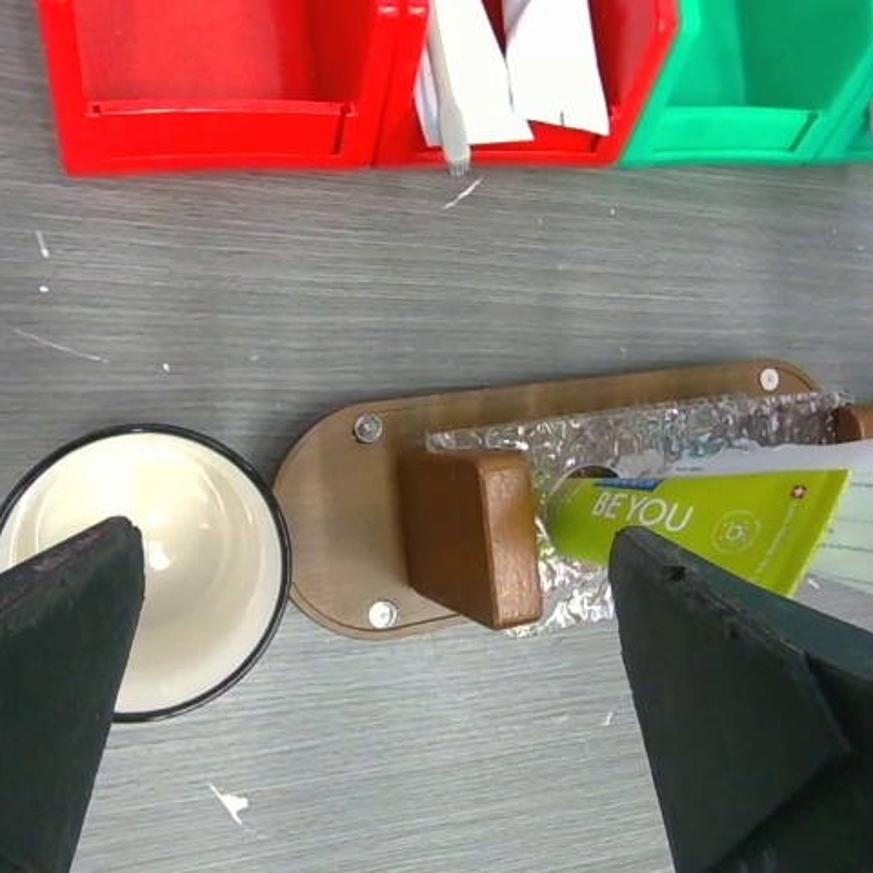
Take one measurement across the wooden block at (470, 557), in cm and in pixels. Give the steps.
Actual span ≈ 5.9 cm
Opposite edges: (462, 453), (475, 620)
Span in the image = √((475 - 462)² + (620 - 453)²) = 168 px
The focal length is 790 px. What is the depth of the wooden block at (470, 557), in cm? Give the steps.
Depth = focal length × actual span / span in the image = 790 × 5.9 / 168 = 27.7 cm
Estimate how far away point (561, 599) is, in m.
0.28
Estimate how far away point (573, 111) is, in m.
0.33
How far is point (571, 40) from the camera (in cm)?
33.2
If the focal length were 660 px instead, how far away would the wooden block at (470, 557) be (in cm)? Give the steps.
Depth = focal length × actual span / span in the image = 660 × 5.9 / 168 = 23.2 cm
